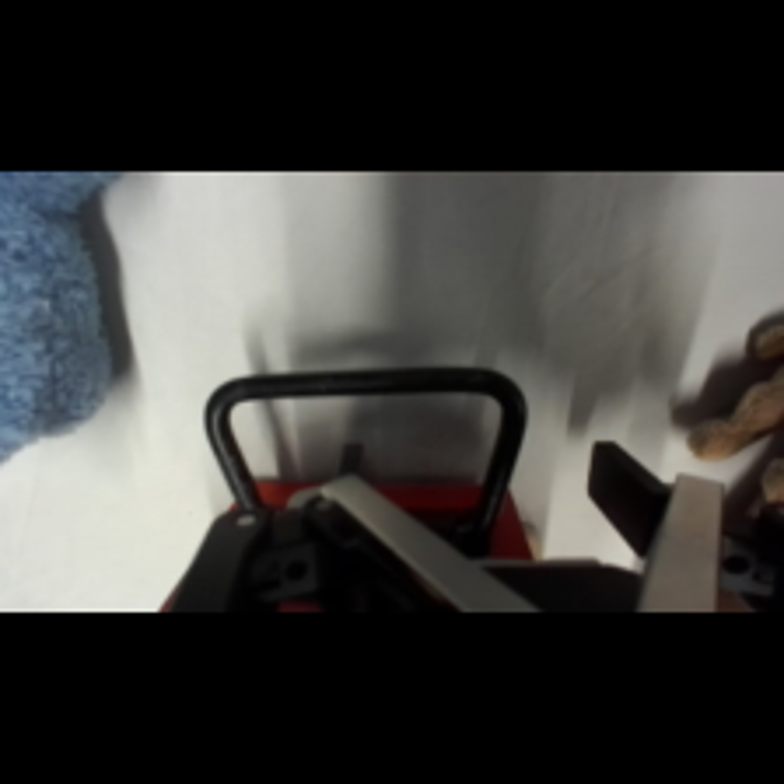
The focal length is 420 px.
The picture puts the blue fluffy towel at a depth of 13.4 cm.
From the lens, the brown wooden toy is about 15.2 cm away.
